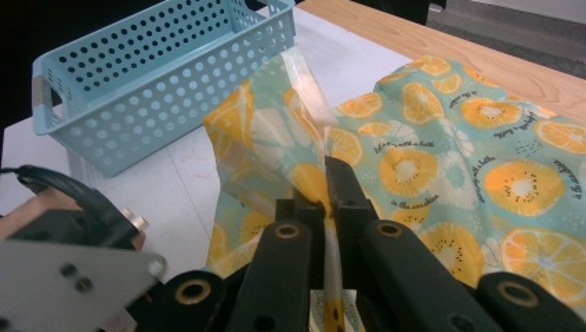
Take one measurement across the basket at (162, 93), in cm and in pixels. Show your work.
Actual size ≈ 28.0 cm
Edge pixels: (36, 133), (292, 21)
Apparent size = √((292 − 36)² + (133 − 21)²) = 279 px
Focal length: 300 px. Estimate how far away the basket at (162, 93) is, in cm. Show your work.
Depth = focal length × actual size ÷ apparent size = 300 × 28.0 ÷ 279 = 30.1 cm
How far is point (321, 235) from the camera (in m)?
0.081
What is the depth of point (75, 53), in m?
0.412
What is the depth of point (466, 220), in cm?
20.8
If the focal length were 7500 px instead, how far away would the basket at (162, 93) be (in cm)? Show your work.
Depth = focal length × actual size ÷ apparent size = 7500 × 28.0 ÷ 279 = 752.7 cm
